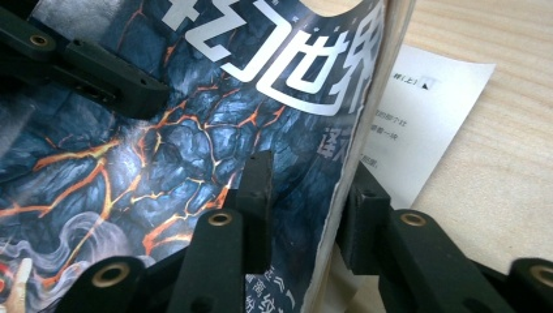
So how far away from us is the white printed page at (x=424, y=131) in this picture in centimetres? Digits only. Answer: 12.1
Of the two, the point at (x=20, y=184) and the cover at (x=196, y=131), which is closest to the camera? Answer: cover at (x=196, y=131)
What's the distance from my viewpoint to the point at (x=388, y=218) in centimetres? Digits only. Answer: 7.1
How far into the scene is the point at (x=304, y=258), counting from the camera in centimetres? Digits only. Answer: 8.2
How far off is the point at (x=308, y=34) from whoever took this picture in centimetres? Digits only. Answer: 12.5
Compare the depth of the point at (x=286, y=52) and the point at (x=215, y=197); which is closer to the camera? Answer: point at (x=215, y=197)
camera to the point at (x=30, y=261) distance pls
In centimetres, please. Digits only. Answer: 13.4
